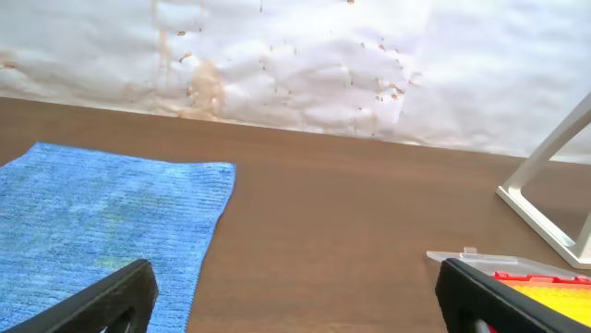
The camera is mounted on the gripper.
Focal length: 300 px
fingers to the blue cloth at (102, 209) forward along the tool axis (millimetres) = 201
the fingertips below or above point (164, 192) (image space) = below
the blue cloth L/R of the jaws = left
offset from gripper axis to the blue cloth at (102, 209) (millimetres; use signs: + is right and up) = (-230, -122)
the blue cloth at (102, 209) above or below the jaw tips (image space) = above
